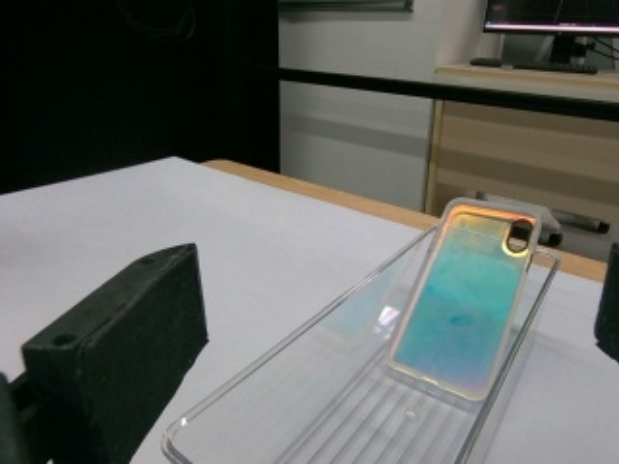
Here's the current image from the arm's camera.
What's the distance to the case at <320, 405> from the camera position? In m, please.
0.25 m

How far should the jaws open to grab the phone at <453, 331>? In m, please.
0.07 m

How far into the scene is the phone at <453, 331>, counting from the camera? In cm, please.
29 cm

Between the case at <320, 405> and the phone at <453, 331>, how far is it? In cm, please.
10 cm

